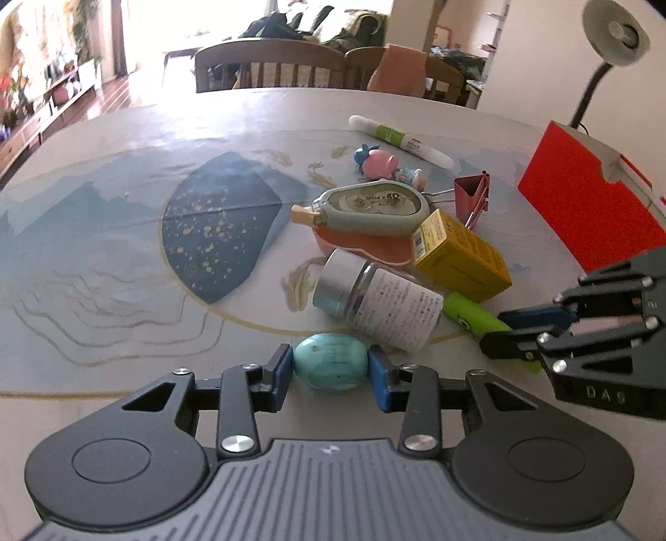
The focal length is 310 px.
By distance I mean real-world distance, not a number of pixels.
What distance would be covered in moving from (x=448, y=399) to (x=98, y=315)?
0.672 feet

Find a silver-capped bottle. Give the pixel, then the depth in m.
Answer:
(374, 303), 0.157 m

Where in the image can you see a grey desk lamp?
[612, 25]

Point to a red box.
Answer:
(583, 207)

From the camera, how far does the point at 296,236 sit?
0.230 meters

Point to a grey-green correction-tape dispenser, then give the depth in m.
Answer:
[370,207], 0.207 m

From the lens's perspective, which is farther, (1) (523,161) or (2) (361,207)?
(1) (523,161)

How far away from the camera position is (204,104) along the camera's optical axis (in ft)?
1.261

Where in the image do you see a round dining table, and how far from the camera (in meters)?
(124, 175), 0.261 meters

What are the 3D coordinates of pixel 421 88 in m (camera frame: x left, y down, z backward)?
(-0.310, -0.643, -0.891)

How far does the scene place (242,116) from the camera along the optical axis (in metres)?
0.362

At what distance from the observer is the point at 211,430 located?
0.136 m

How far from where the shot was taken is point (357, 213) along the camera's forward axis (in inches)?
7.79

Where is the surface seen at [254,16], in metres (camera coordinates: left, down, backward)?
(1.016, -3.514, -2.995)

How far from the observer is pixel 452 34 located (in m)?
3.552

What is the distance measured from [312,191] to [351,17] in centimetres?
195.9

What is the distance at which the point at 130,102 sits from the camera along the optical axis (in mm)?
2236

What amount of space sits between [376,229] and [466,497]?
17.1cm

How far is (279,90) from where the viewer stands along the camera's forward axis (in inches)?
17.31

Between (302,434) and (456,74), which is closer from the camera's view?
(302,434)

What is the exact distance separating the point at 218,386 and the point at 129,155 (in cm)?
32.6

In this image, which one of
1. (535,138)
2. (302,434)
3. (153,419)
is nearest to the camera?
(153,419)
